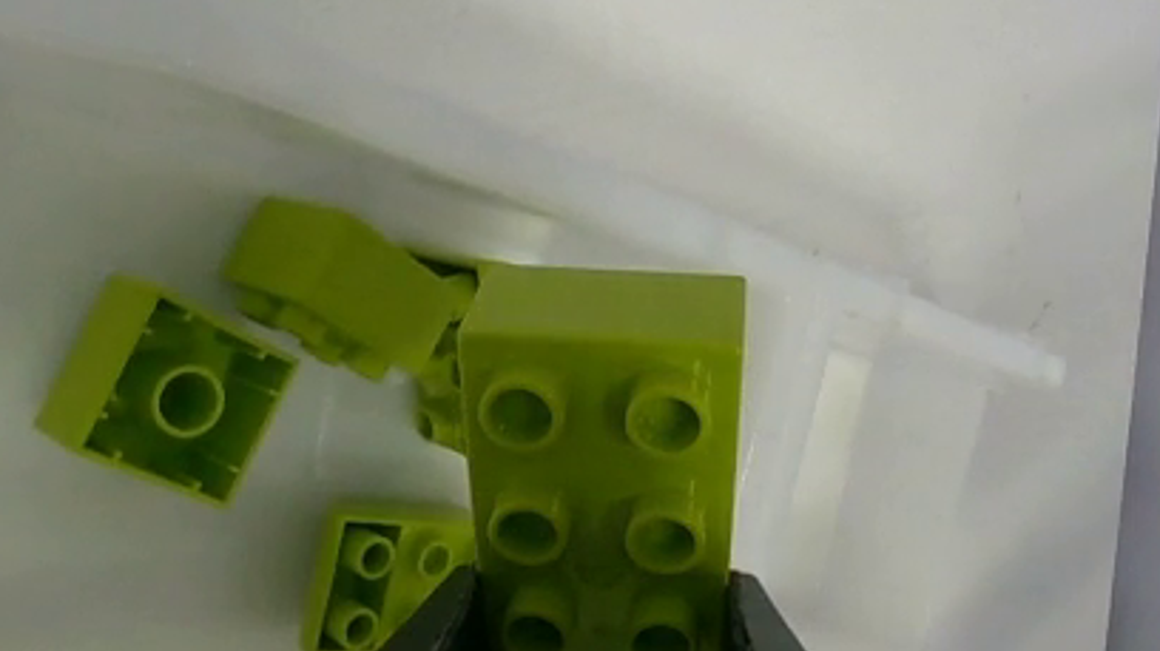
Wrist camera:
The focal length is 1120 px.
[request] Which arrow key, right or left, moves a cursor on this image from the long lime green brick at pixel (595,373) toward the lime green two-by-four brick at pixel (311,268)?
[reply] left
[request] Is the long lime green brick at pixel (595,373)'s pixel column index in the image higher than the lime green two-by-four brick at pixel (311,268)'s?
[reply] yes
[request] Would an on-camera flash light the long lime green brick at pixel (595,373) more strongly than the lime green two-by-four brick at pixel (311,268)?
[reply] yes
